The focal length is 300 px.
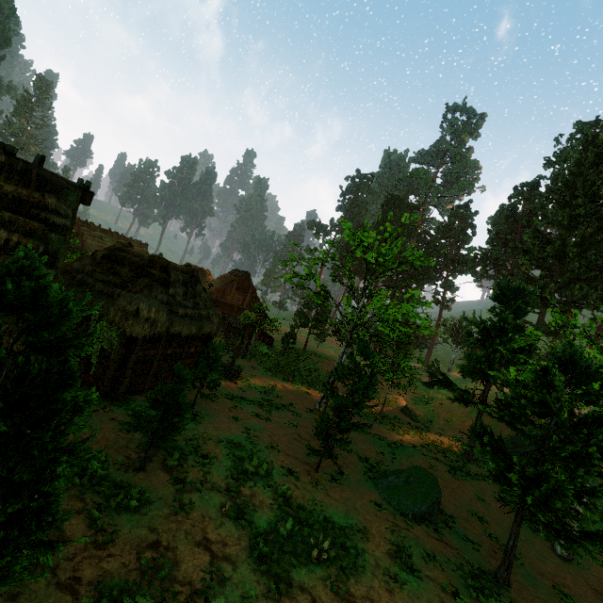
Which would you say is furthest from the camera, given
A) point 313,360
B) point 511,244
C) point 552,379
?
point 511,244

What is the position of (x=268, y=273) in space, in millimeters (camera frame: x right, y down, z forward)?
(-8681, -7214, 78250)

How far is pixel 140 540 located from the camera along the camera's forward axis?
299 inches

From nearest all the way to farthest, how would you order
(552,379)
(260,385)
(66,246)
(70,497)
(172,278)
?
1. (70,497)
2. (66,246)
3. (552,379)
4. (172,278)
5. (260,385)

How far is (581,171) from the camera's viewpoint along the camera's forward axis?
36125 mm

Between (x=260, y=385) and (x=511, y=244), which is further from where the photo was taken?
(x=511, y=244)

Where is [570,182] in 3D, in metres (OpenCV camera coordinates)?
(32.82, -14.54, 36.78)

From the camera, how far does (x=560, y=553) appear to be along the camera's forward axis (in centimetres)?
1362

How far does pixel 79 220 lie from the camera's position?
41.4 metres

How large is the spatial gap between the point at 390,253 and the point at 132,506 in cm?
1618

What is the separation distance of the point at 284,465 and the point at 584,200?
1729 inches

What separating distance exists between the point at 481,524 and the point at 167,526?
14.1 metres

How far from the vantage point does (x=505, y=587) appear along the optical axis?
34.3 ft

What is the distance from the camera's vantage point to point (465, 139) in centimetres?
7075

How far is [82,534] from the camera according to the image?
7172mm

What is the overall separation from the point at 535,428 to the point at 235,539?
1078cm

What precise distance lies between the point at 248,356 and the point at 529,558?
21965 millimetres

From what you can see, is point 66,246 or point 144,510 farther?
point 66,246

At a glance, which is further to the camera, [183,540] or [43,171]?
[43,171]

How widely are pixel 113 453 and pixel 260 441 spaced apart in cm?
653

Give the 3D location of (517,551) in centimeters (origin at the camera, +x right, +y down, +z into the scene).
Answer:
(923, 1068, 1287)

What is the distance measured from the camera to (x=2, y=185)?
905cm

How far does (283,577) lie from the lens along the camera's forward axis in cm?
798
